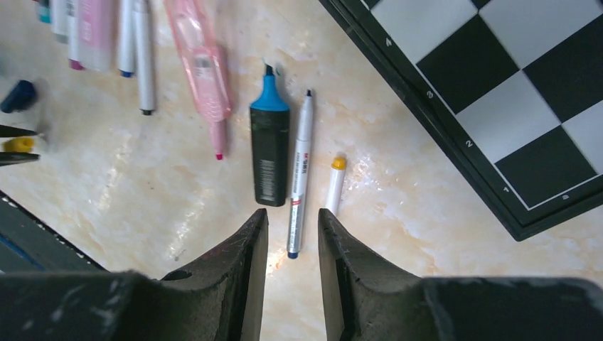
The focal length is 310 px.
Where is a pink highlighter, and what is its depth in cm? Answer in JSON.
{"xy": [200, 52], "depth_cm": 19.0}
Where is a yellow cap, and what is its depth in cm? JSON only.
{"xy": [338, 165], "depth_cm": 20.8}
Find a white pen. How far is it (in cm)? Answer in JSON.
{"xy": [304, 129], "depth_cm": 20.5}
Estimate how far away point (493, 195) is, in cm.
17.6
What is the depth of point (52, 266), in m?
0.35
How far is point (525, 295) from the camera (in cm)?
3.3
